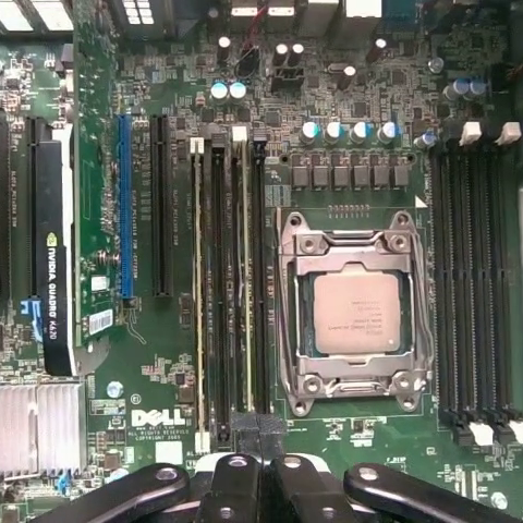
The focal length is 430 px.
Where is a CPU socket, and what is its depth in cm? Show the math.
Position in the image: (353, 324)
Endpoints: (352, 231), (356, 396)
Size in pixels = √((356 − 352)² + (396 − 231)²) = 165 px
Actual size ≈ 8.2 cm
Distance = focal length × actual size / size in pixels = 430 × 8.2 / 165 = 21.4 cm
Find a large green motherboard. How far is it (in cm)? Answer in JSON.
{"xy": [195, 182], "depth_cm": 20.7}
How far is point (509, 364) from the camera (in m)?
0.219
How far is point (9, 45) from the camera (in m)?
0.218
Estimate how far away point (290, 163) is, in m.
0.221
